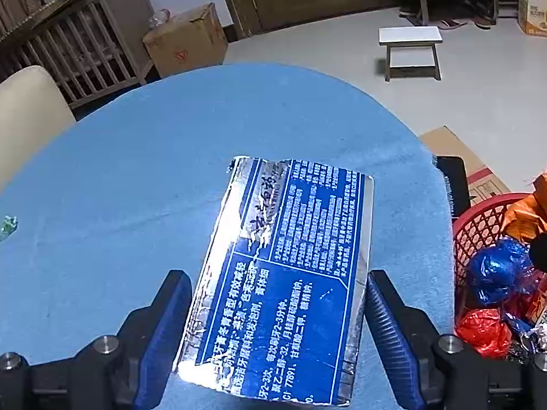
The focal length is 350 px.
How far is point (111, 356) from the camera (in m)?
0.068
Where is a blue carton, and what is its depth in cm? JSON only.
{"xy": [272, 327], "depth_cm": 9.9}
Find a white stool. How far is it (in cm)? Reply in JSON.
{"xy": [407, 41], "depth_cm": 137.8}
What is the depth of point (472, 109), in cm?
126.6
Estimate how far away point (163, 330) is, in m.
0.084
